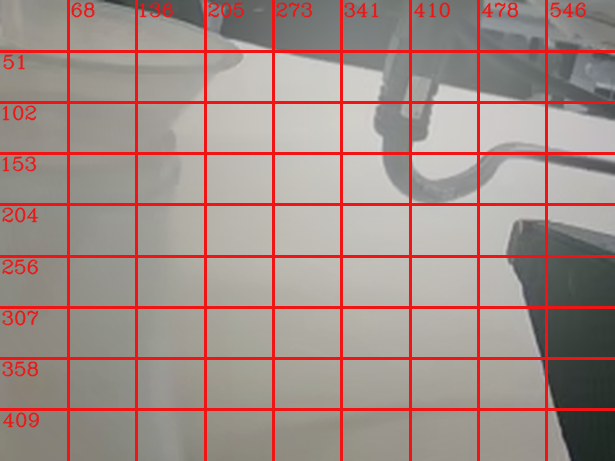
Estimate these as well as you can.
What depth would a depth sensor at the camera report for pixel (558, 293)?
About 10.0 cm.
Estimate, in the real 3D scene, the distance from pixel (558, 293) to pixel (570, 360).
About 0.7 cm.
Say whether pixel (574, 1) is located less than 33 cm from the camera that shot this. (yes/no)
Yes.
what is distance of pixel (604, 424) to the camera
About 8.9 cm.
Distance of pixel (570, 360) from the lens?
About 9.7 cm.
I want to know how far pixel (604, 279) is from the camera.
About 9.1 cm.
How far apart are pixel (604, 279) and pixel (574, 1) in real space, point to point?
About 18.8 cm.
